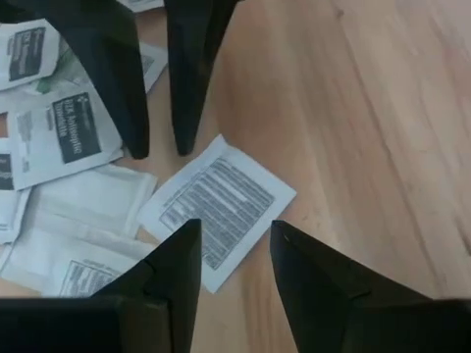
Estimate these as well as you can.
Is the square white packet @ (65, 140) placed to the right of the hand? Yes or no?
no
If the gripper travels 0.2 m the way it's pointing, do its fingertips stop short of the point level with the square white packet? Yes or no?
no
To avoid the square white packet, does the gripper need to move down or up in the image?
down
